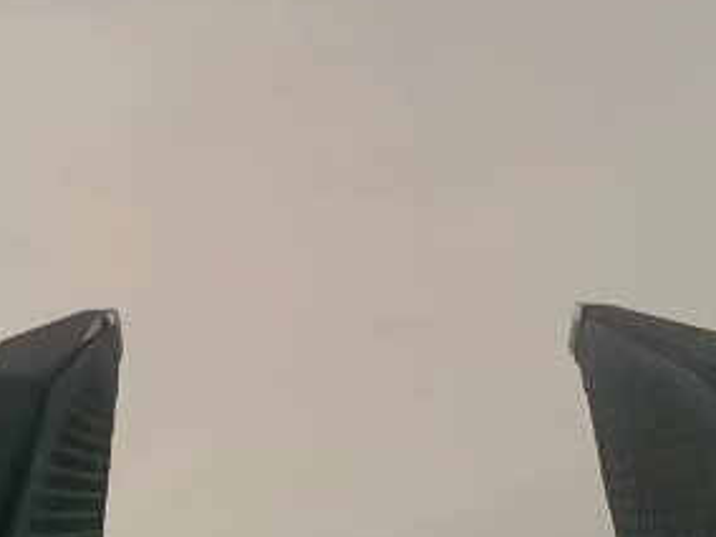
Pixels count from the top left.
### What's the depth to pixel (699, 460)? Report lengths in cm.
8cm or so.

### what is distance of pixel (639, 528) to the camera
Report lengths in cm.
Pixel (639, 528) sits about 9cm away.

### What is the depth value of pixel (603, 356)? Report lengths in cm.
10cm, roughly.

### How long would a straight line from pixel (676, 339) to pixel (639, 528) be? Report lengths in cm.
I get 2cm.

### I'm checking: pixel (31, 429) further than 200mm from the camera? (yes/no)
No

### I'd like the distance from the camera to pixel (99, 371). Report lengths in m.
Pixel (99, 371) sits about 0.09m away.

